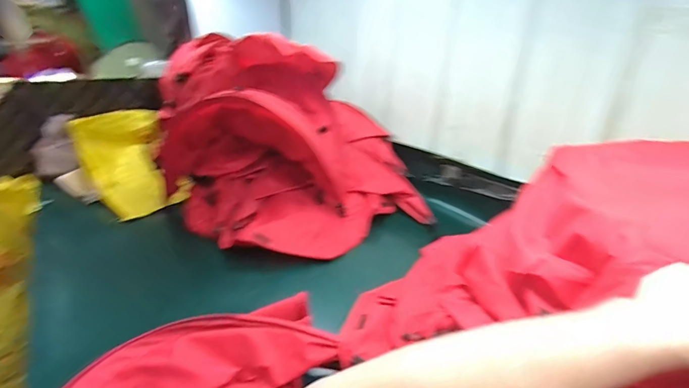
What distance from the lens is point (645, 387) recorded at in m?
0.30

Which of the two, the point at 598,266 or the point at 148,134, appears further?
the point at 148,134

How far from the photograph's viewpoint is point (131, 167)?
4.058ft

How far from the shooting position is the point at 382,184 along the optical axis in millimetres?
1138

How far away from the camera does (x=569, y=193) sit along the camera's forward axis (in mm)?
480

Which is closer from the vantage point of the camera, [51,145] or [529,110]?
[529,110]

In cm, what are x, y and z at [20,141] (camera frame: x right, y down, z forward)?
(-119.2, -19.2, 134.2)

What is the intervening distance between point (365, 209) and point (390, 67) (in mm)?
575

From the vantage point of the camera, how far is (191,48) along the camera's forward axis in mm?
1312

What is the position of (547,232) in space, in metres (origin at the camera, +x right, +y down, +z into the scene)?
(0.271, 0.051, 0.486)

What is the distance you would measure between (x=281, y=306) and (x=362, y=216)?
0.42m

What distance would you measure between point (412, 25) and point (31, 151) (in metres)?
1.31

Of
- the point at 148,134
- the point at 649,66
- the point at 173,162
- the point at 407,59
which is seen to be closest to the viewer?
the point at 649,66

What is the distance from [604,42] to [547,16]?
140 mm

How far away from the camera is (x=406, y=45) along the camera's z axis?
3.986 feet

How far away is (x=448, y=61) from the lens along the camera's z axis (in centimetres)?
108.3

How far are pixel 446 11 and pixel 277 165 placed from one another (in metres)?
0.67

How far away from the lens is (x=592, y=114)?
79.4cm

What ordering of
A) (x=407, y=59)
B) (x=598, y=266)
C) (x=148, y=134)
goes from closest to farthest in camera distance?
(x=598, y=266)
(x=407, y=59)
(x=148, y=134)

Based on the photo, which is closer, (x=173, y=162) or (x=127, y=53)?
(x=173, y=162)

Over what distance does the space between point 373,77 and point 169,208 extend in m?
0.83

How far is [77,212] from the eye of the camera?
3.649ft

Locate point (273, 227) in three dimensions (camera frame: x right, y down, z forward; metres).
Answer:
(-0.169, 0.079, 0.869)
